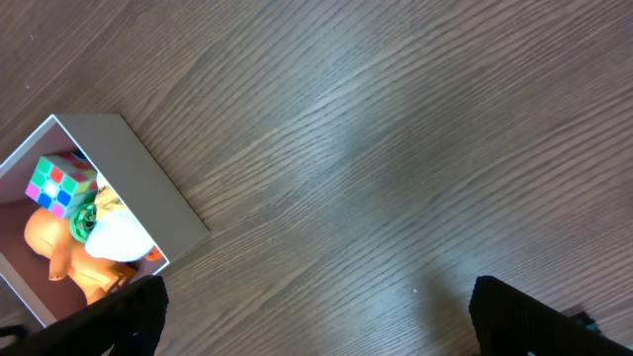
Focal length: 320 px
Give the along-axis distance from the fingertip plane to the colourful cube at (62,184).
Roughly 26 cm ahead of the tips.

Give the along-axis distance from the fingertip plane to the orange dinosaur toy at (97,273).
Roughly 23 cm ahead of the tips.

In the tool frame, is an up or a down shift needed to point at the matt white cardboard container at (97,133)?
It's down in the gripper's frame.

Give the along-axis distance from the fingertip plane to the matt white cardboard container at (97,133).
Roughly 27 cm ahead of the tips.

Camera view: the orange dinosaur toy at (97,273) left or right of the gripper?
Left.

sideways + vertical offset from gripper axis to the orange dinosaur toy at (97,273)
It's 26 cm left and 20 cm down in the gripper's frame.

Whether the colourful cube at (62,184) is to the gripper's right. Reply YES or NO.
NO

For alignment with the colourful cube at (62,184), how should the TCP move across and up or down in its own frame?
Aligning the claw with the colourful cube at (62,184) in the gripper's frame takes 29 cm left and 9 cm down.

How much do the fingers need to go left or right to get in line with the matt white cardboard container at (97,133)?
Just about 24 cm left.

